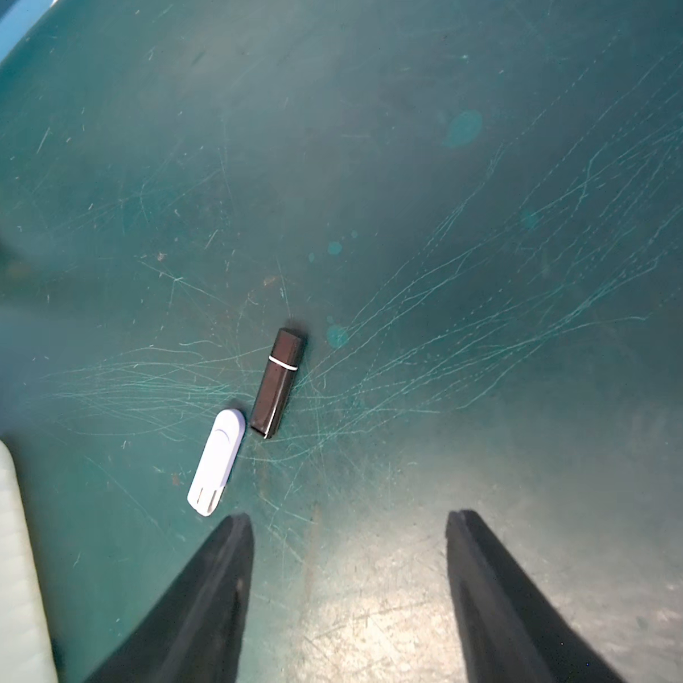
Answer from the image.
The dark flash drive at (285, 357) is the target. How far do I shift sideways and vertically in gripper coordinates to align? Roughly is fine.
To line the gripper up with the dark flash drive at (285, 357) in its own frame, it should move 3 cm left and 2 cm down.
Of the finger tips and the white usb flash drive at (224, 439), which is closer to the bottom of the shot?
The finger tips are closer to the bottom edge than the white usb flash drive at (224, 439).
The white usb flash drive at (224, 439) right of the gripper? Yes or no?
No.
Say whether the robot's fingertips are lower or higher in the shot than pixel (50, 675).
The robot's fingertips are higher in the shot.
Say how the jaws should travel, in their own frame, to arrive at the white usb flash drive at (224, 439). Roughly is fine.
In the end effector's own frame, reaching the white usb flash drive at (224, 439) takes a move of 7 cm left, 7 cm down and 11 cm forward.
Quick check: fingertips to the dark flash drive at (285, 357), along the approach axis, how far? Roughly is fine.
The axial distance from the jaws to the dark flash drive at (285, 357) is 12 cm.
